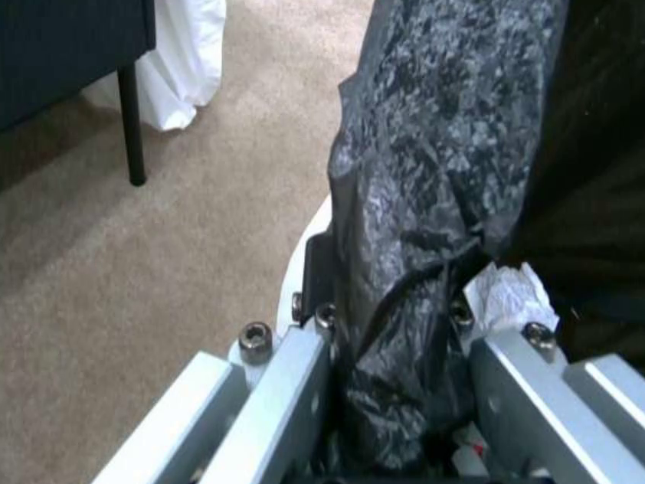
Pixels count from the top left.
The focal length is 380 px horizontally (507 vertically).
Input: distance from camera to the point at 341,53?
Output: In this image, the depth of the point at 341,53 is roughly 102.5 cm.
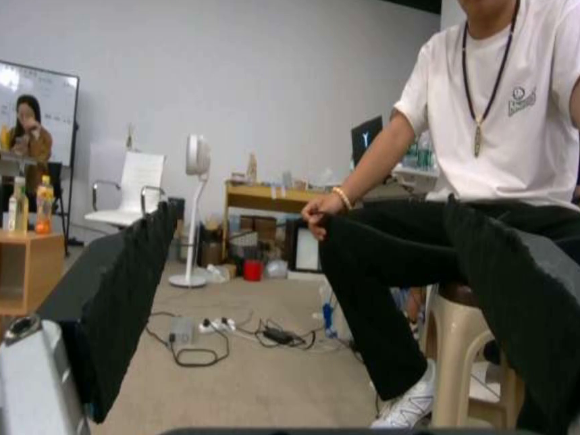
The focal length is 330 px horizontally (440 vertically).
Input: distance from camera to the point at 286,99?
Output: In this image, the depth of the point at 286,99 is roughly 484.4 cm.
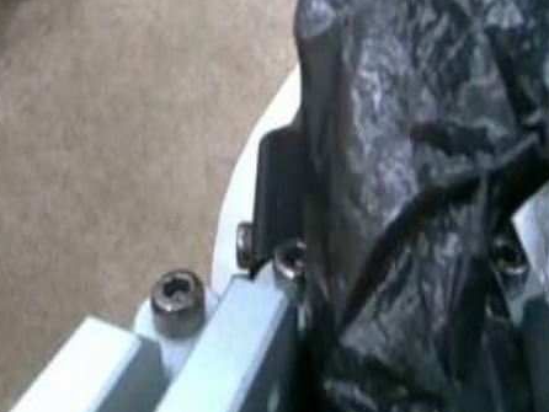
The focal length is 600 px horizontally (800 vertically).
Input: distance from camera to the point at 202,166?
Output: In this image, the depth of the point at 202,166 is roughly 66.4 cm.
